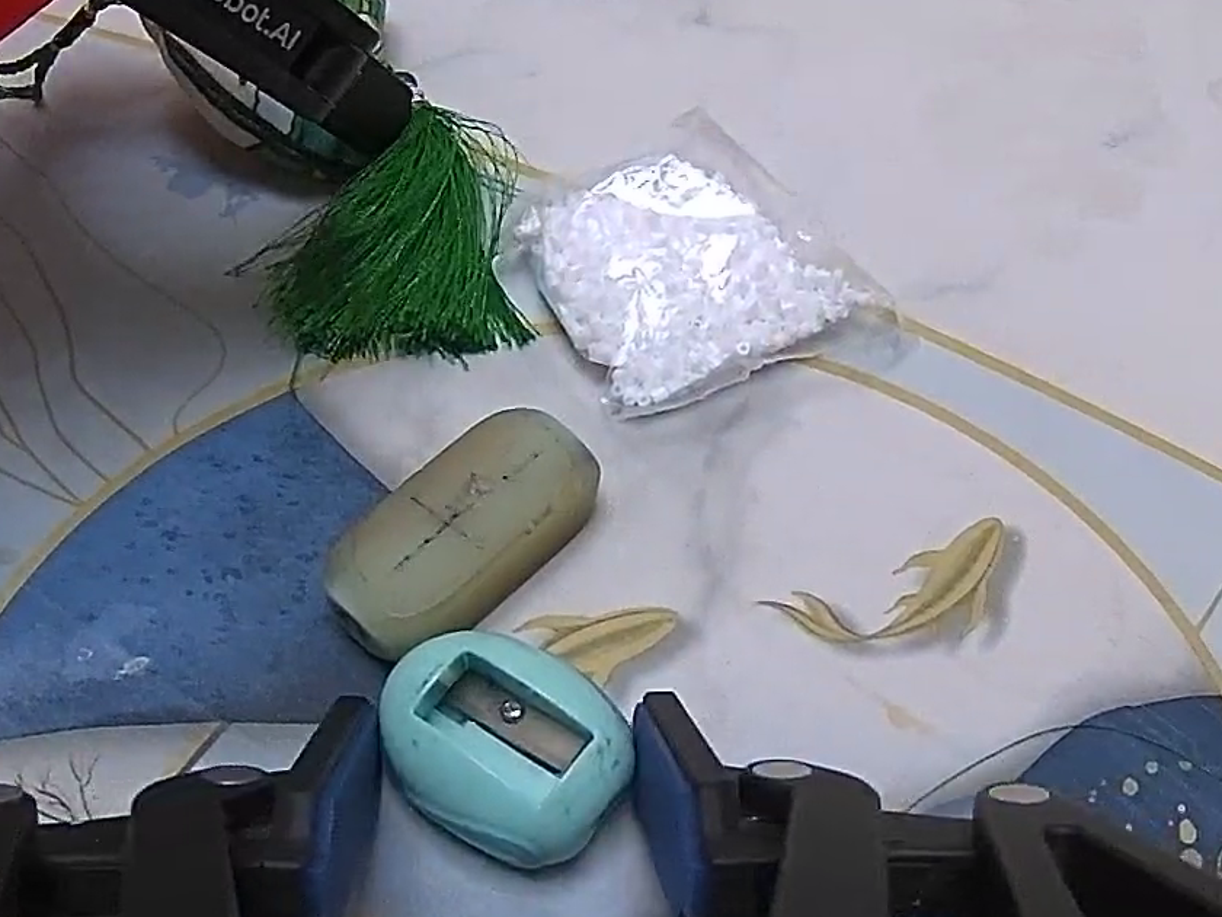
the turquoise sharpener is the destination; in depth from the camera, the green tassel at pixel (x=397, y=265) goes closer
The way the turquoise sharpener must go, vertically in the frame, to land at the green tassel is up.
